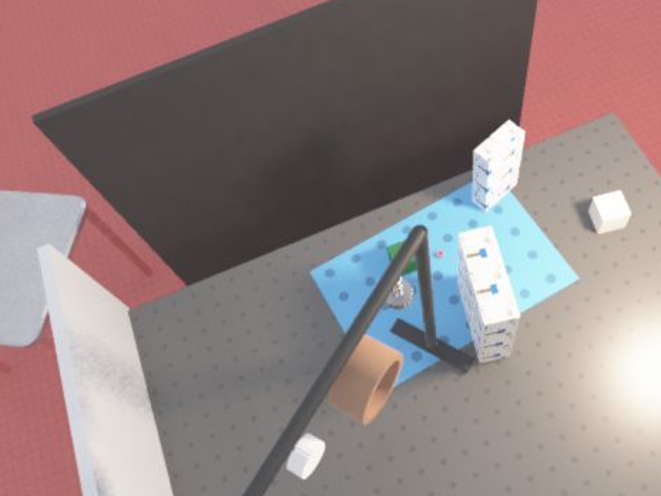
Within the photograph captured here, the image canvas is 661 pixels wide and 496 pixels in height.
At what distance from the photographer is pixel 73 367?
0.983 meters

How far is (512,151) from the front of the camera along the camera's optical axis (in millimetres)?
1167

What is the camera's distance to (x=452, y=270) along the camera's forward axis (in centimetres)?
124.1

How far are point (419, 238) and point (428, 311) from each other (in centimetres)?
25.2

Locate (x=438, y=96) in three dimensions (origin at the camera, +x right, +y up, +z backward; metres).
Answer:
(0.276, 0.387, -1.674)

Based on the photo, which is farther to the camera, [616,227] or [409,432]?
[616,227]

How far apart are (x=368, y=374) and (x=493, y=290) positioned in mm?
340

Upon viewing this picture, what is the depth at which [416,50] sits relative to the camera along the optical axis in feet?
4.951

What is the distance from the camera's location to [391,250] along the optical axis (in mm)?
1229

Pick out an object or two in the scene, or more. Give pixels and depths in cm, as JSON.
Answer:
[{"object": "box", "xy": [486, 294], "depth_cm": 99.2}, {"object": "cube", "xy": [609, 211], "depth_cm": 118.5}]

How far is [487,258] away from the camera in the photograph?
1.018m

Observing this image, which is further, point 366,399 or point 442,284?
point 442,284

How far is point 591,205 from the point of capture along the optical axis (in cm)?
122.2

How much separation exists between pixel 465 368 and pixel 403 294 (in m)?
0.387

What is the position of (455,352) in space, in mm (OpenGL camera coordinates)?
(223, -187, -1156)

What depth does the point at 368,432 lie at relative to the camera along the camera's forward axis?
3.723 ft

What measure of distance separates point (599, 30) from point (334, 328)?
1.794 m
